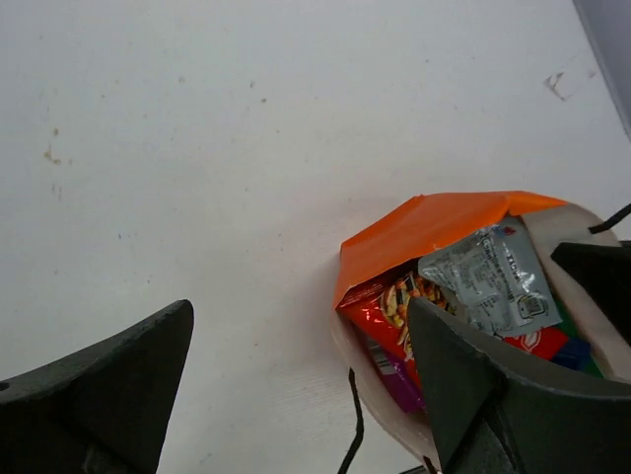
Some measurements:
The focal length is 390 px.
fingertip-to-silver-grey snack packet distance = 0.190 metres
